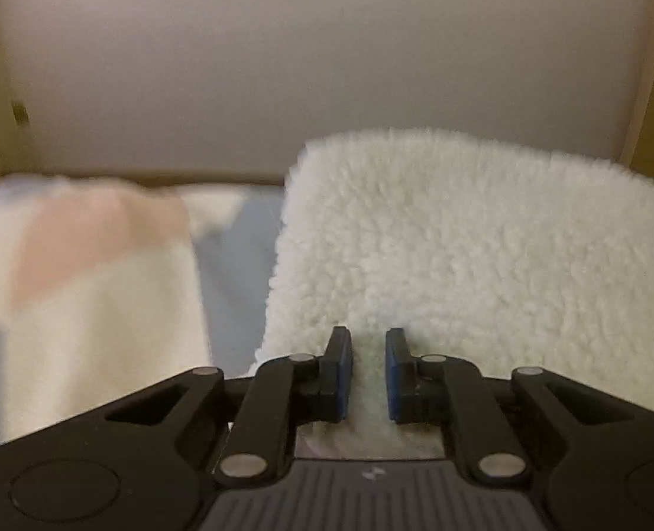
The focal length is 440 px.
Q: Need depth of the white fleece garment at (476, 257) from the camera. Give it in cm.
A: 15 cm.
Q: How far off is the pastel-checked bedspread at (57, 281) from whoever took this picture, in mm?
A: 229 mm.
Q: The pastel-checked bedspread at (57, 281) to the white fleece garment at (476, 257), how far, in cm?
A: 23 cm.
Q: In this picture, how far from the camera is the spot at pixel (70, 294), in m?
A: 0.23 m.
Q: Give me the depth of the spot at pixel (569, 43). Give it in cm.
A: 86 cm.
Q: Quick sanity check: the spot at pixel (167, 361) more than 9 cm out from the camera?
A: Yes.
